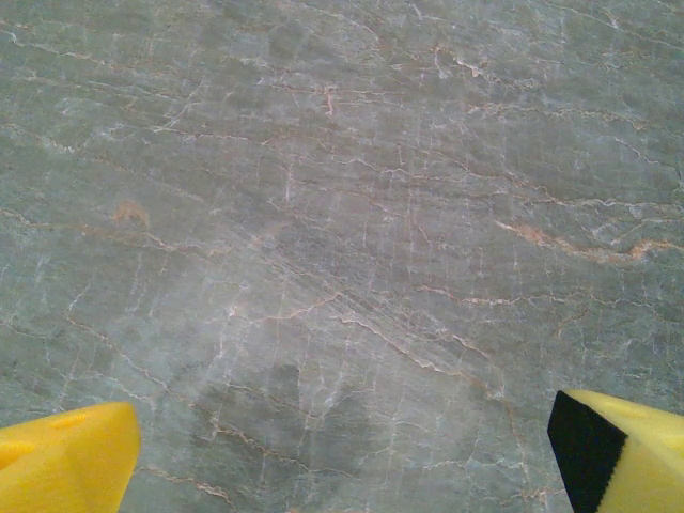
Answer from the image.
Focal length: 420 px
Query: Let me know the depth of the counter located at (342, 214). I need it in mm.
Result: 250
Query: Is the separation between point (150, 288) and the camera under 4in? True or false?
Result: False
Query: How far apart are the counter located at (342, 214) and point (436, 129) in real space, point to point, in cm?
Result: 9.0
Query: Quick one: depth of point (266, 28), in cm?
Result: 28.1
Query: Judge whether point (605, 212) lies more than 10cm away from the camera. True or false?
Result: True
